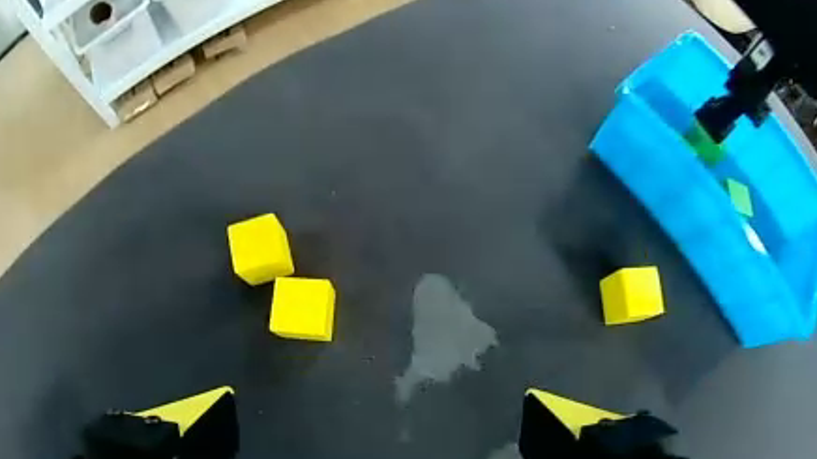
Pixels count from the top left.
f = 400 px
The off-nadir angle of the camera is 23°.
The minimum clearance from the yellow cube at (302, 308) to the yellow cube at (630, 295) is 0.169 meters.
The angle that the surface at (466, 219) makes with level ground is 0°.
